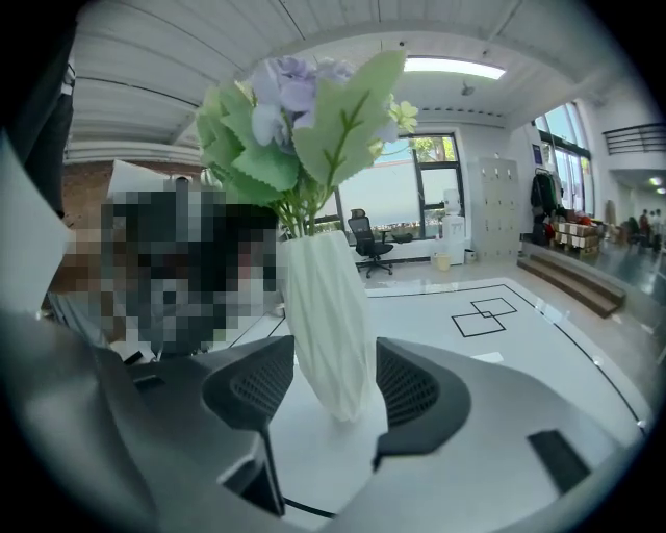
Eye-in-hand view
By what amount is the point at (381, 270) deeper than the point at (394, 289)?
7.4 ft
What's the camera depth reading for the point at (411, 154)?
8.4 ft
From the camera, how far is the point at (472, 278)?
6.0 ft
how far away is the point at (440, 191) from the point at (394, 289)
10.8 ft
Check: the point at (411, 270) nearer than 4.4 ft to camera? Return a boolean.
false
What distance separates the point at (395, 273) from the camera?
8.3 ft
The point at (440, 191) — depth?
8.6 ft
